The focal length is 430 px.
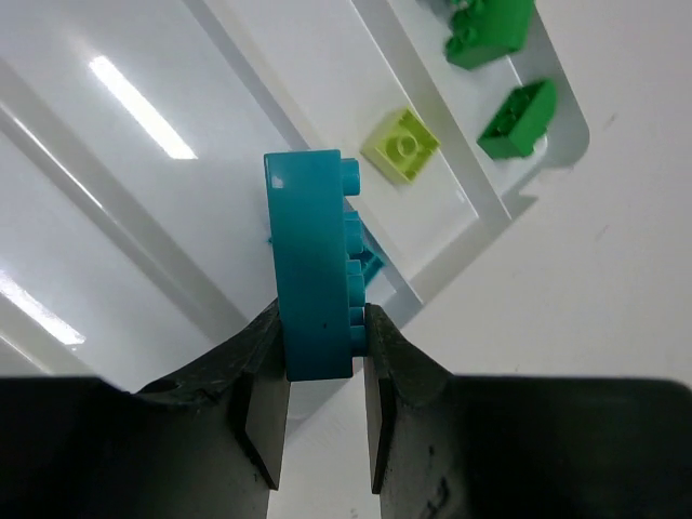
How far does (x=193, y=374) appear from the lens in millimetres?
81

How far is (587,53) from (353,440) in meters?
0.328

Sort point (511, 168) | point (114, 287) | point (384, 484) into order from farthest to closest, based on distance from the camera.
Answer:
point (511, 168), point (114, 287), point (384, 484)

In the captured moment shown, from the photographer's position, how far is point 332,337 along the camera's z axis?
123mm

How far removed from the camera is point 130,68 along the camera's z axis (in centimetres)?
20.8

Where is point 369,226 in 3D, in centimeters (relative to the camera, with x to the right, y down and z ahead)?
(1.5, -2.3, 26.9)

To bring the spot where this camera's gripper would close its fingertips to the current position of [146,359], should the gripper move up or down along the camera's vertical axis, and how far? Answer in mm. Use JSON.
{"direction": "down", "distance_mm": 37}

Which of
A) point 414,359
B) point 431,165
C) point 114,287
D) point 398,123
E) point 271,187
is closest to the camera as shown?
point 414,359

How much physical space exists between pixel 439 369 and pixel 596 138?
0.318 m

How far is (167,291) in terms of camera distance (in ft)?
0.767

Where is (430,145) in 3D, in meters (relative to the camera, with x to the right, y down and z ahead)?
(0.050, -0.070, 0.251)

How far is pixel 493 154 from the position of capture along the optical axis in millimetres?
286

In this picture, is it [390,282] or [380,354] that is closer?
[380,354]

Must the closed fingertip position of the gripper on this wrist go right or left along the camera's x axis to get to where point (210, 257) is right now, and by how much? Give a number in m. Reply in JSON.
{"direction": "left", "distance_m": 0.070}

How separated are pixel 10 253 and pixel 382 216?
7.88 inches

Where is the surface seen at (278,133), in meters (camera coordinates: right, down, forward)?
(-0.038, -0.073, 0.239)

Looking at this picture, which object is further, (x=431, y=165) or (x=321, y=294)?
(x=431, y=165)

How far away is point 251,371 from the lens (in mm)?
84

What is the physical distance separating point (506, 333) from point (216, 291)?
219 mm

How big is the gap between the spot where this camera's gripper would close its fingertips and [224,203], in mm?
117

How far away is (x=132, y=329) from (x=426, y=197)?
19.4cm

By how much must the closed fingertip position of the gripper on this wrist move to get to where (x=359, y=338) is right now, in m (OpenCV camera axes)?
(0.010, 0.006, -0.024)

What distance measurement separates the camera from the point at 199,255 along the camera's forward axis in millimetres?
236

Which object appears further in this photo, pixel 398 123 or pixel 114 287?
pixel 398 123

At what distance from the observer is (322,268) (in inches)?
4.67

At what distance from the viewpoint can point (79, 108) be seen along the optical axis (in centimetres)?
20.4

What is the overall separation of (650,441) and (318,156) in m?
0.096
